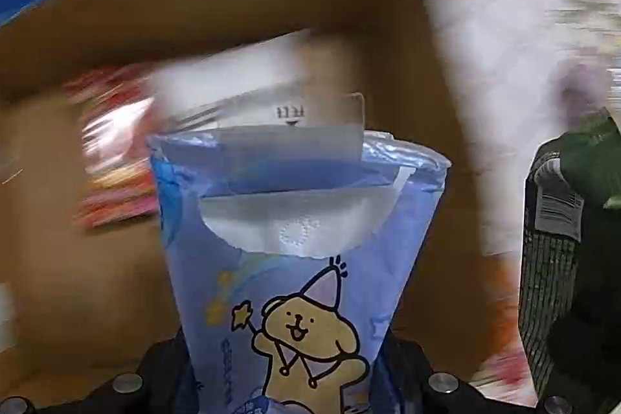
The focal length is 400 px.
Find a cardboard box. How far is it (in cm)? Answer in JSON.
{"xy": [50, 308], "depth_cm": 27.8}
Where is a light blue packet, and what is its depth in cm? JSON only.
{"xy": [291, 241], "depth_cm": 8.4}
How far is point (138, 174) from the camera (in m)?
0.253
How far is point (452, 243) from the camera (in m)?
0.227
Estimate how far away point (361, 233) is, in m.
0.084
